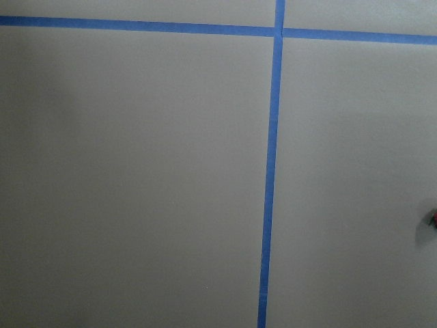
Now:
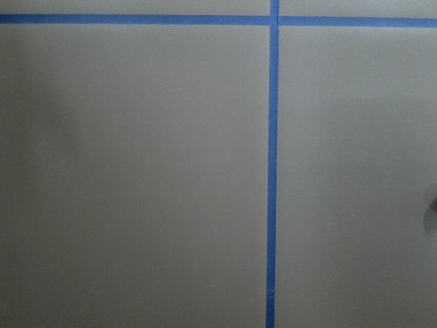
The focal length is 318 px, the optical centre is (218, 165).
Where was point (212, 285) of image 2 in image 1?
[207, 288]
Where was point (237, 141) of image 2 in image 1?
[237, 149]
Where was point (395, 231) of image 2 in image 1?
[386, 243]
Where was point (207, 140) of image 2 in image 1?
[208, 148]
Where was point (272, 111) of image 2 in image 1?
[272, 121]
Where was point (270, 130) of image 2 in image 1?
[269, 140]
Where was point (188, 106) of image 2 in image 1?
[190, 114]
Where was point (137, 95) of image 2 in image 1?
[140, 101]
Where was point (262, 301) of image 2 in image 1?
[255, 304]
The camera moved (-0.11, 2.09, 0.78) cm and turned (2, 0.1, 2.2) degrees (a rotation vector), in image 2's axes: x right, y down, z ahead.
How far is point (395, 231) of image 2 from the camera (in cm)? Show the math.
Same point in image 1: (386, 243)
Lens distortion: small
Without the rotation = (386, 243) rotated by (-2, -0.1, -2.2) degrees = (390, 248)
Shift in y = 248 − 231 = 17 px
Pixels from centre = 248 − 165 = 83 px
Depth = (focal length × move down − pixels from centre × move ahead) / shift = (318 × 2.09 − 83 × 0.78) / 17 = (664.62 − 64.74) / 17 = 599.88 / 17 = 35.3 cm
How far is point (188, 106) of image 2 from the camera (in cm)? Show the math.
Same point in image 1: (190, 114)
Lens distortion: small
Without the rotation = (190, 114) rotated by (-2, -0.1, -2.2) degrees = (188, 126)
Shift in y = 126 − 106 = 20 px
Pixels from centre = 126 − 165 = -39 px
Depth = (focal length × move down − pixels from centre × move ahead) / shift = (318 × 2.09 − (-39) × 0.78) / 20 = (664.62 − (-30.42)) / 20 = 695.04 / 20 = 34.8 cm
